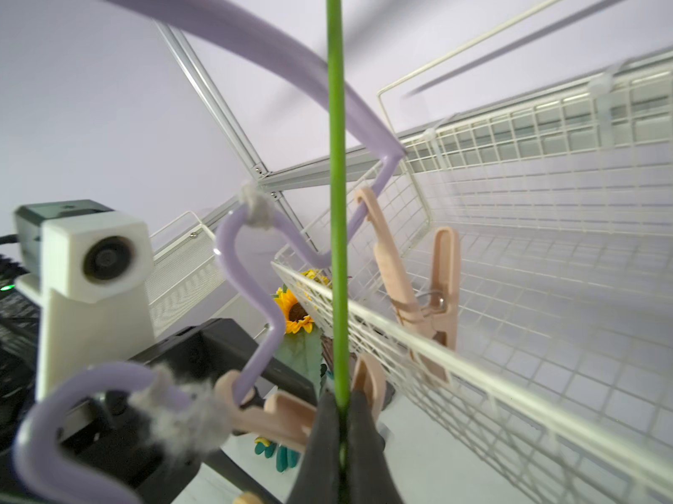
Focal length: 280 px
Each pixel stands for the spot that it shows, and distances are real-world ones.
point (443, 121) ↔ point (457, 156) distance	0.028 m
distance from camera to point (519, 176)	0.209 m
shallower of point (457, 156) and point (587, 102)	point (587, 102)
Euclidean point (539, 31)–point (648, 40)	0.048 m
